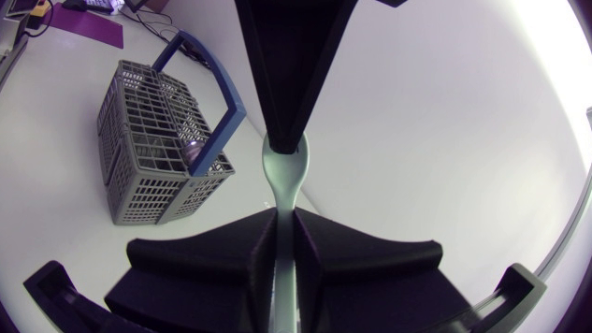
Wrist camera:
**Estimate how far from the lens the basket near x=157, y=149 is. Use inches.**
Maybe 7.4 inches.

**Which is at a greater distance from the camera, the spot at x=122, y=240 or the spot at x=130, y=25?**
The spot at x=130, y=25, I'd say.

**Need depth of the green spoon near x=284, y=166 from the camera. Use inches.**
I'd estimate 4.3 inches.

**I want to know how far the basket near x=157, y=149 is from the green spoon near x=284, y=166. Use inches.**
My estimate is 6.3 inches.

